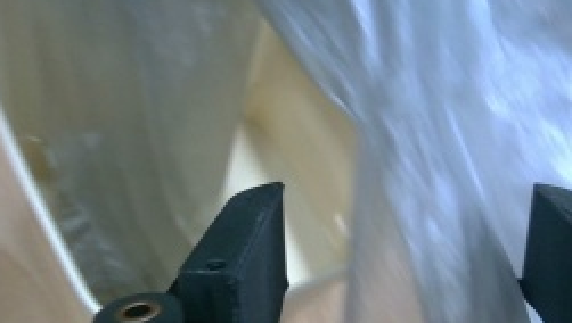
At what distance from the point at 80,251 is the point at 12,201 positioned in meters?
0.04

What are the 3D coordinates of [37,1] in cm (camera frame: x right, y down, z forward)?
(-9.4, -6.1, 21.0)

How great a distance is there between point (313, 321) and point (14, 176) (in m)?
0.18

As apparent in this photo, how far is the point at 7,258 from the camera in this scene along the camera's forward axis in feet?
0.90

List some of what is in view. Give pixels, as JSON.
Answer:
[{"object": "clear plastic bag", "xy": [472, 144]}, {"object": "cream bin", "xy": [108, 121]}]

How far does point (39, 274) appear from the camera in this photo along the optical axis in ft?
0.89

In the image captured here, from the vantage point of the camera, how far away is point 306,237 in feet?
1.04

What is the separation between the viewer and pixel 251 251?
0.08 metres

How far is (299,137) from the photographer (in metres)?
0.33

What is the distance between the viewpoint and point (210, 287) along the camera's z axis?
7.0 cm

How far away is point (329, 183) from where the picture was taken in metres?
0.33

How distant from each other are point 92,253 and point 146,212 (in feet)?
0.12

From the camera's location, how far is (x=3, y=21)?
21.0 cm

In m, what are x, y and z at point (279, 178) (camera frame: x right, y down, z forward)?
(-0.003, 0.012, 0.338)

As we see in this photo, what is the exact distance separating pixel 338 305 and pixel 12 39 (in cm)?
21.4
